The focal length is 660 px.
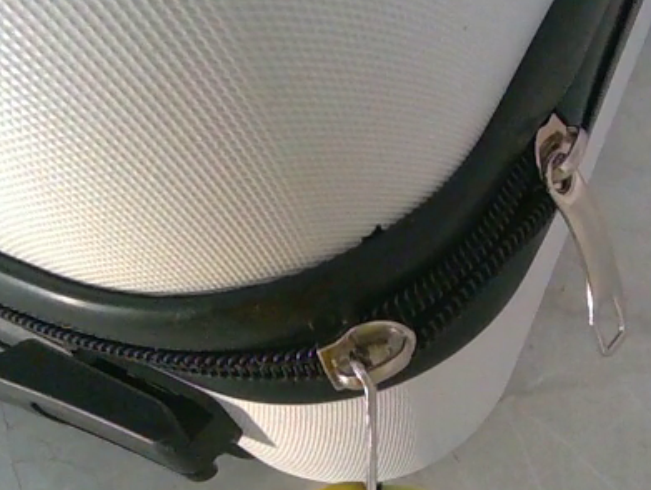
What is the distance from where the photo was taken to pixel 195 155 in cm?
7.8

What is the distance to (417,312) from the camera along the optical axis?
97 millimetres

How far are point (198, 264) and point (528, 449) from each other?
13.7 centimetres

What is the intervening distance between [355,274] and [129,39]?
4.2 centimetres

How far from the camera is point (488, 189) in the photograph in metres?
0.100

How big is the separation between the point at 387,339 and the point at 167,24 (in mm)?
52

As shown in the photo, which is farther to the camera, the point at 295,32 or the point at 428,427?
the point at 428,427

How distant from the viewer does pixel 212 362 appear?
10.0 cm

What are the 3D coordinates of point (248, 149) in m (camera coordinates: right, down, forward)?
(-0.009, -0.011, 0.078)

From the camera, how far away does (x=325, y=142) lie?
3.17 inches

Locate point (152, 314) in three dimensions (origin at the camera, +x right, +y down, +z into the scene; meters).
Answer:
(-0.025, 0.010, 0.095)

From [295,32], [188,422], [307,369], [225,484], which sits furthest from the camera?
[225,484]

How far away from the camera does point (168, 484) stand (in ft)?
0.662

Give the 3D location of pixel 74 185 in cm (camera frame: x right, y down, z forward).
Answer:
(-3.0, -0.7, 8.1)

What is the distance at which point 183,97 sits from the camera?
0.241 ft

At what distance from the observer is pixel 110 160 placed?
0.256 ft

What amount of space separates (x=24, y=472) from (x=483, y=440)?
149mm

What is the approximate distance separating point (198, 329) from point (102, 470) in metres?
0.140

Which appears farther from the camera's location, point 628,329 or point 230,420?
point 628,329

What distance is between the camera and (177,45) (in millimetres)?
70

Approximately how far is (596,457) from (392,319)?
0.119m

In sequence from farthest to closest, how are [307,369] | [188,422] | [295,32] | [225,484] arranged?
[225,484]
[188,422]
[307,369]
[295,32]

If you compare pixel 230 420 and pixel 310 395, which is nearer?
pixel 310 395
